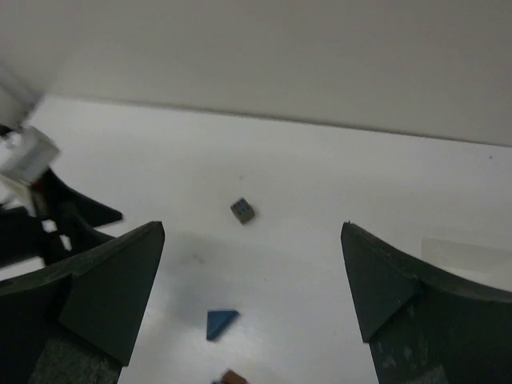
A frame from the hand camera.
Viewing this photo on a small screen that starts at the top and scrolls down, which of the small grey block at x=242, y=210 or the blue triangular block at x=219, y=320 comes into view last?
The blue triangular block.
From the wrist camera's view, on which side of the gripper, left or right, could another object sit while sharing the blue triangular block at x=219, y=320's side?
Left.
